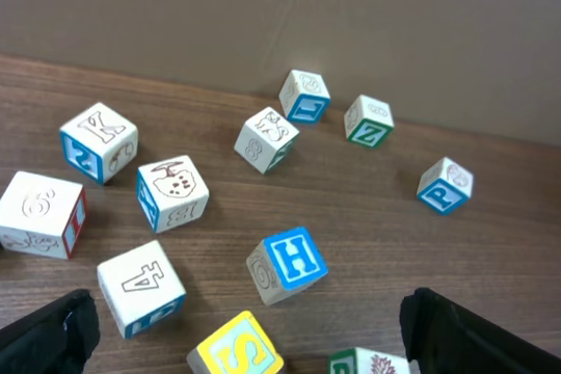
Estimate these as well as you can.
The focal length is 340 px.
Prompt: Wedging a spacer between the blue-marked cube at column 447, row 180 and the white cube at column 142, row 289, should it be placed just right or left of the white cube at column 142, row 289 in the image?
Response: right

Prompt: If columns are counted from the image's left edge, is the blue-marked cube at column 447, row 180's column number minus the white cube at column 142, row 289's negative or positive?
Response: positive

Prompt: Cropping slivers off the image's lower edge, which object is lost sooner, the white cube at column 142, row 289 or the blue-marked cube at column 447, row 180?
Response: the white cube

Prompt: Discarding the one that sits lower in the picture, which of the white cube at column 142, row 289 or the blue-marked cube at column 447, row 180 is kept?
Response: the blue-marked cube

